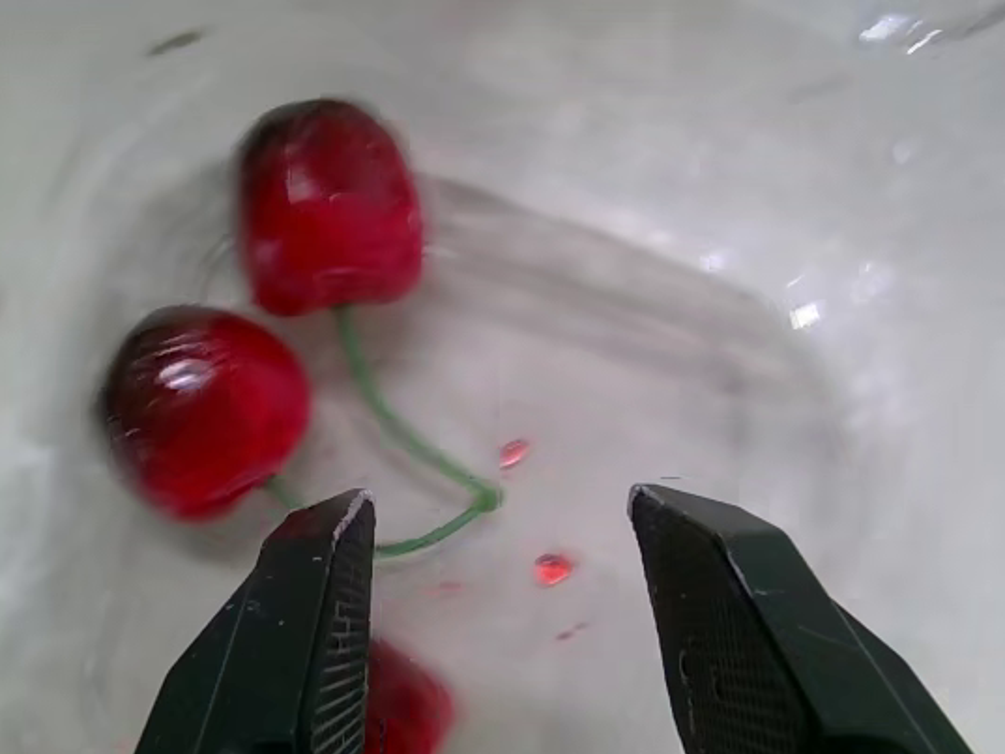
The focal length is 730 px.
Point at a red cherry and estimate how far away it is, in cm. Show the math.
Location: (204, 401)
Opposite edges: (129, 334), (270, 476)
Span in the image = √((270 - 129)² + (476 - 334)²) = 200 px
True span ≈ 2.9 cm
Distance from the camera = focal length · true span / span in the image = 730 · 2.9 / 200 = 10.6 cm
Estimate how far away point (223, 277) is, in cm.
12.2
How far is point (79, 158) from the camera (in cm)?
11.5
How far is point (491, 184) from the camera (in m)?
0.123
